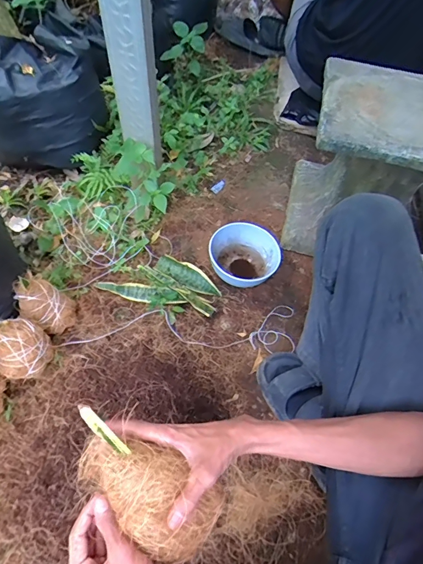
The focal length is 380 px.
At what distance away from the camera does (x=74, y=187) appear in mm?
952

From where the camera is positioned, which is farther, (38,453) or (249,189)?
(249,189)

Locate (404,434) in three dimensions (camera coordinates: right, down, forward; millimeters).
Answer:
(205, 161, 406)

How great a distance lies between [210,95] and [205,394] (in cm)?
99.5

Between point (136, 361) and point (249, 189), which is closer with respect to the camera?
point (136, 361)

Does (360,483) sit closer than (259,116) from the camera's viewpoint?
Yes

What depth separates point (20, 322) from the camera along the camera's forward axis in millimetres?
646

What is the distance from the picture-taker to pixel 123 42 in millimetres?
638

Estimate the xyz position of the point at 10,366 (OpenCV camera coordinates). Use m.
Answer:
(-0.330, 0.139, 0.628)

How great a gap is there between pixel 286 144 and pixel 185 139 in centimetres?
30.9

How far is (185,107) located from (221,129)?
0.17 meters

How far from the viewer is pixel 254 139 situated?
3.698ft

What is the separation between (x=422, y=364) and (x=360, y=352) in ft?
0.23

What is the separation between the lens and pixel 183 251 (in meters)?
0.87

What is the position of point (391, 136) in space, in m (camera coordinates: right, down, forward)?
(0.318, -0.256, 0.676)

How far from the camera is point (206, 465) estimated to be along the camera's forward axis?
1.235 feet

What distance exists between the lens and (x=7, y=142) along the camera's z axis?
0.91 metres

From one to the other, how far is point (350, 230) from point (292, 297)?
1.361ft

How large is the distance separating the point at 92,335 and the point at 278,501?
43.0 centimetres

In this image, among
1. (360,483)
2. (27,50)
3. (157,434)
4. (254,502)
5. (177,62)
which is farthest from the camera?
(177,62)

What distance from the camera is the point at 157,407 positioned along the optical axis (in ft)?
2.16

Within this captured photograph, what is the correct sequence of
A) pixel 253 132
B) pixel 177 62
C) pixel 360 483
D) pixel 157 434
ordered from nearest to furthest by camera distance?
pixel 157 434
pixel 360 483
pixel 253 132
pixel 177 62

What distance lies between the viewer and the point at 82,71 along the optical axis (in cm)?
88.4
